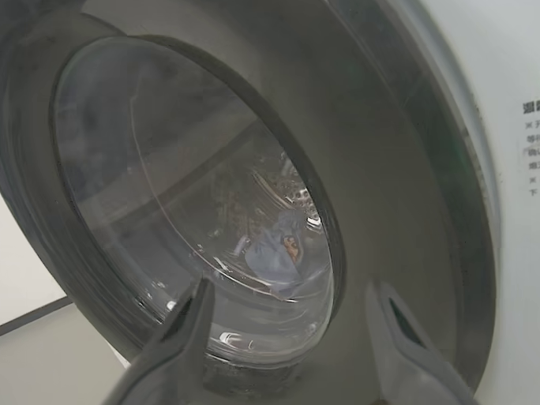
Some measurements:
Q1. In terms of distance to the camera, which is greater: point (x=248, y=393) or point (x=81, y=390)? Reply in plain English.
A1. My answer is point (x=81, y=390).

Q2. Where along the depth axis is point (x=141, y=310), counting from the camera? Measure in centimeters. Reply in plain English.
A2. That's 41.5 cm.

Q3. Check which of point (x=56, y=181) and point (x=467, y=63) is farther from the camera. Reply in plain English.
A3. The farther one is point (x=56, y=181).

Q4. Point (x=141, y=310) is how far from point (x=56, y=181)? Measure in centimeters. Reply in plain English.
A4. About 15.9 cm, straight-line.

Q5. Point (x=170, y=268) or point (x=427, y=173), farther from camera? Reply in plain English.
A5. Point (x=170, y=268) is deeper.

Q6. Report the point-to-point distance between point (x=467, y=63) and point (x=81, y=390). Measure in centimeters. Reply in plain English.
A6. Approximately 104.7 cm.

